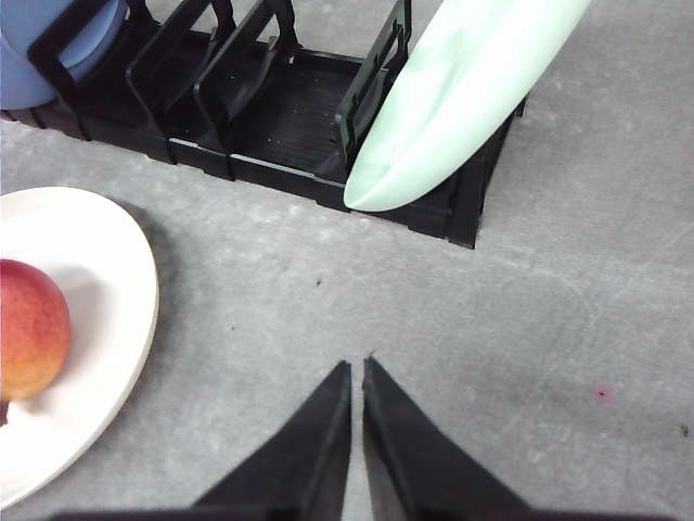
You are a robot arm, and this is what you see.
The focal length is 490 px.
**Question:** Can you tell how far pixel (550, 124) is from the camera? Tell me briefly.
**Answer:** The camera is 319 millimetres from pixel (550, 124).

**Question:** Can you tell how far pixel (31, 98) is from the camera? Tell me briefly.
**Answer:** The camera is 343 millimetres from pixel (31, 98).

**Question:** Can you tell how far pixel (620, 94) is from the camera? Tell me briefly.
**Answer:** The camera is 322 millimetres from pixel (620, 94).

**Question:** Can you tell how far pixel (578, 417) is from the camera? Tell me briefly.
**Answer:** The camera is 235 millimetres from pixel (578, 417).

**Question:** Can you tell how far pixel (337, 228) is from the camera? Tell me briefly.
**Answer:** The camera is 305 millimetres from pixel (337, 228).

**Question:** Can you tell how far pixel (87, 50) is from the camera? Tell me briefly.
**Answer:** The camera is 367 millimetres from pixel (87, 50).

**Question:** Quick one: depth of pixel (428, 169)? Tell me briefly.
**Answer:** It's roughly 187 millimetres from the lens.

